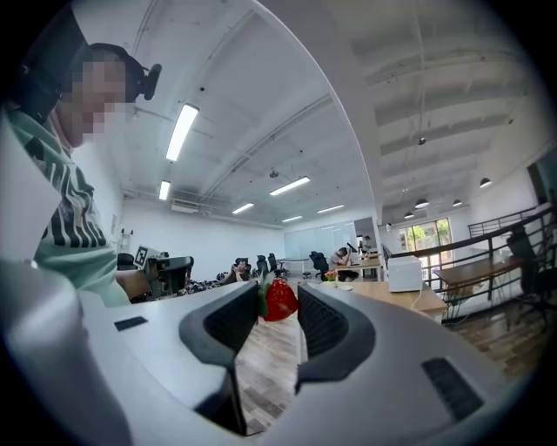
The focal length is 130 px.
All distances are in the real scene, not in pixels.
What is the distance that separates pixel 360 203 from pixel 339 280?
4.534m

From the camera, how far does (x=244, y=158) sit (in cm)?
295.4

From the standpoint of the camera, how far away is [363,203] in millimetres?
5730

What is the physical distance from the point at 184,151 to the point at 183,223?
305.8cm

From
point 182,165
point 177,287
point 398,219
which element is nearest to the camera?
point 177,287

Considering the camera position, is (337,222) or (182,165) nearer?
(182,165)

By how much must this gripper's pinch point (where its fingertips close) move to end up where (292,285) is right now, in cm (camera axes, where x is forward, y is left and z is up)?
(418.2, -41.9, -223.0)

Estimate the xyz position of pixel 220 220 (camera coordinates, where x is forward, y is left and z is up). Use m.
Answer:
(5.609, 2.733, -0.036)

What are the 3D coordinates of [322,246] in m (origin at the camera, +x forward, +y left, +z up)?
(6.388, -2.093, -1.320)

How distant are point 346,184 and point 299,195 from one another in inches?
83.52

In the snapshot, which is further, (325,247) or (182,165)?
(325,247)

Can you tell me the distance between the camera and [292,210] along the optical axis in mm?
7827

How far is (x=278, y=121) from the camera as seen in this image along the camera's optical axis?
204.4cm

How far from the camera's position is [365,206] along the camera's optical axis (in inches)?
222.46

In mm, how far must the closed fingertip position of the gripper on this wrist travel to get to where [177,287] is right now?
366

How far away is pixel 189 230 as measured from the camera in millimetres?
4487

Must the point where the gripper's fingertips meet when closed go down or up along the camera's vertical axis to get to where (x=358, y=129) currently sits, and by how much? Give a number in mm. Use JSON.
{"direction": "up", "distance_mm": 818}

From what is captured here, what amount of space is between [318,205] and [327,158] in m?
3.680

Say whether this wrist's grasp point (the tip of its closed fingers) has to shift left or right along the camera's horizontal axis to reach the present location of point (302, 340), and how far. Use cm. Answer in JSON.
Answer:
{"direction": "right", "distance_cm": 21.0}

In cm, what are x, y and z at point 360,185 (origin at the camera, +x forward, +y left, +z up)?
(505.7, -344.0, 150.8)

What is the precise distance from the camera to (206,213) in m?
4.777

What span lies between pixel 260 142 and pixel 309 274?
16.330 ft

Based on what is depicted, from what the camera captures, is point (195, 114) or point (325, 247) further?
point (325, 247)

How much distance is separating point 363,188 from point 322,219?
252.2 centimetres

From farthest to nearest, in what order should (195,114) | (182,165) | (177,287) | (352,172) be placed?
(352,172) → (182,165) → (195,114) → (177,287)

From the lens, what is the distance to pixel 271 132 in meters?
2.212

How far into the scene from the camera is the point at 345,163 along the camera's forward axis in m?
3.666
